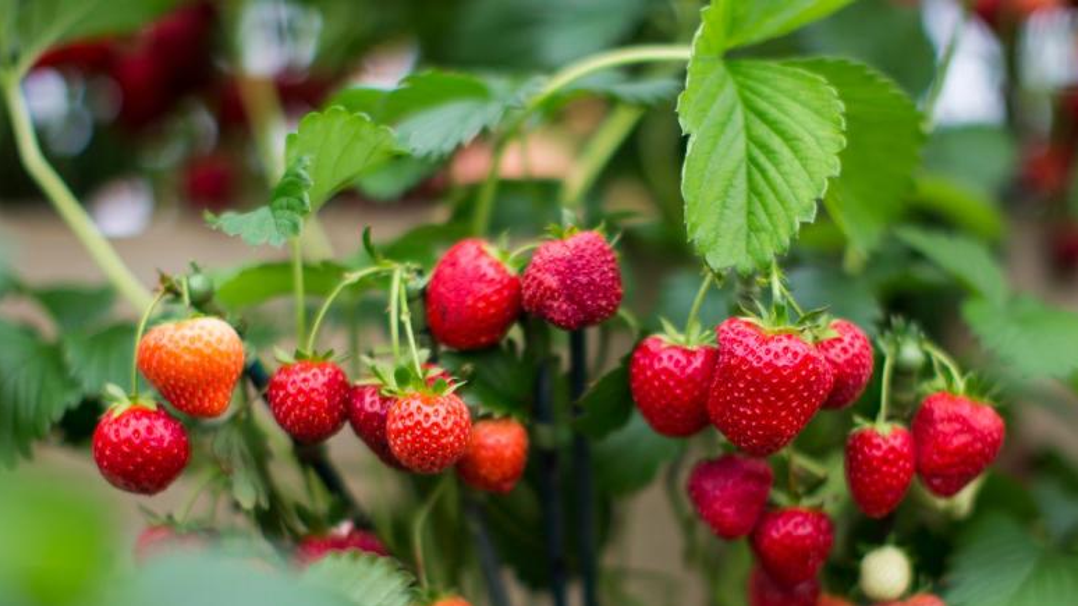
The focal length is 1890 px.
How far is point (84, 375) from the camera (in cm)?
60.8
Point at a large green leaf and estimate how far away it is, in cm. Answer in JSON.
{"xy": [752, 155], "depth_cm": 55.2}
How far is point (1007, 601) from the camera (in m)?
0.600
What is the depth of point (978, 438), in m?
0.565
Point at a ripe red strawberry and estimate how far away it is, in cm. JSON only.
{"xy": [765, 386], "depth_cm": 52.0}
